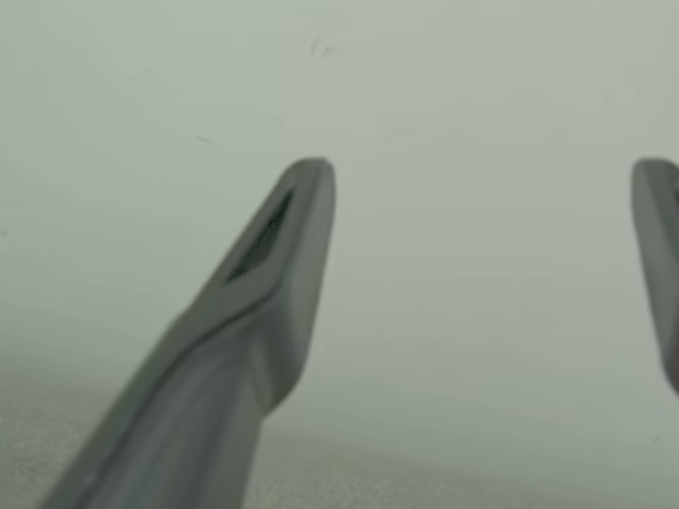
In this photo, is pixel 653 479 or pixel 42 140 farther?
pixel 42 140

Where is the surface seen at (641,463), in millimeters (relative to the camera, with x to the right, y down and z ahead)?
(247, 173, 613)

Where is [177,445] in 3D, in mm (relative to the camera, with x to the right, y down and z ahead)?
(-14, 17, 75)

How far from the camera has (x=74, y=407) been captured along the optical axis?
57.0cm

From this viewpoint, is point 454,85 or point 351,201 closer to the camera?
point 454,85

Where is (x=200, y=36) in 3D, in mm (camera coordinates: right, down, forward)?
(-120, -190, 659)

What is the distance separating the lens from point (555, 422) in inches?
24.82

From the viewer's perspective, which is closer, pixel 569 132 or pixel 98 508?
pixel 98 508

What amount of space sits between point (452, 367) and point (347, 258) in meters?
0.129

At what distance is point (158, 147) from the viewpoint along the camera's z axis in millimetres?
704

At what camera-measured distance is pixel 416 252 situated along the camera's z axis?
0.637 meters

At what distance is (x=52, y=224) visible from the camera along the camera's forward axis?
77.1 cm

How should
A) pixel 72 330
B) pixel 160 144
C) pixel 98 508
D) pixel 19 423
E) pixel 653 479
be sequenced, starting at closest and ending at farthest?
1. pixel 98 508
2. pixel 19 423
3. pixel 653 479
4. pixel 160 144
5. pixel 72 330

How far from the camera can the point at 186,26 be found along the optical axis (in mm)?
662

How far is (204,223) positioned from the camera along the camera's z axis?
2.320ft

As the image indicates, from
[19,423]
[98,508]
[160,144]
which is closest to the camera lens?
[98,508]

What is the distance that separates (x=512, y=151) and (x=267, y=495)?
11.90 inches

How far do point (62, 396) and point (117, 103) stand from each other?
0.265 meters

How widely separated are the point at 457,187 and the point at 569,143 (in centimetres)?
9.9

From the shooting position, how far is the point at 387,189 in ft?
2.071

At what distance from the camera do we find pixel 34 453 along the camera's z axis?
1.650 feet

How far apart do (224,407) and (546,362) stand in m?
0.574
